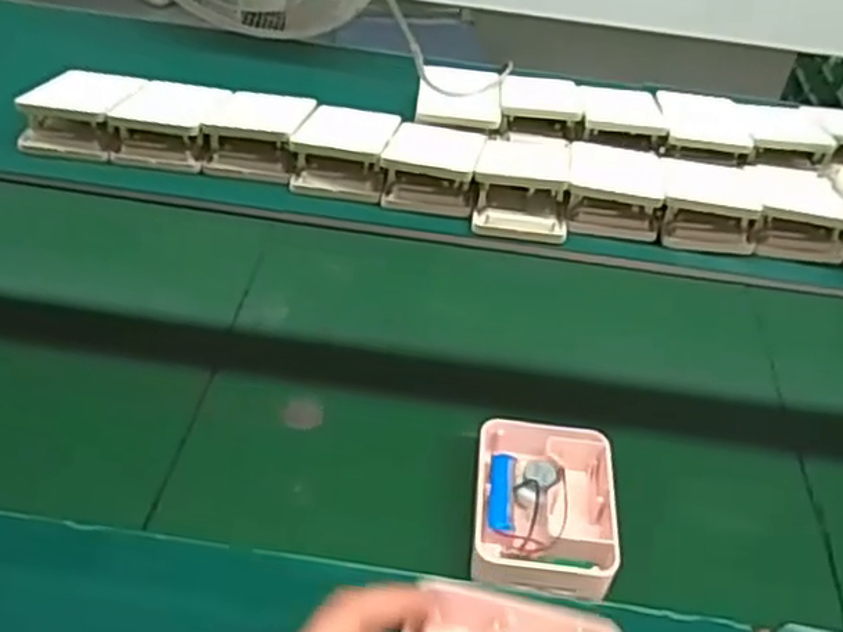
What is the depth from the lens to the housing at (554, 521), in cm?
63.1
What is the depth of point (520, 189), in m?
0.93
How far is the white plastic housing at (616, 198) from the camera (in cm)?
95.1
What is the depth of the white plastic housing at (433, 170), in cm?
94.1
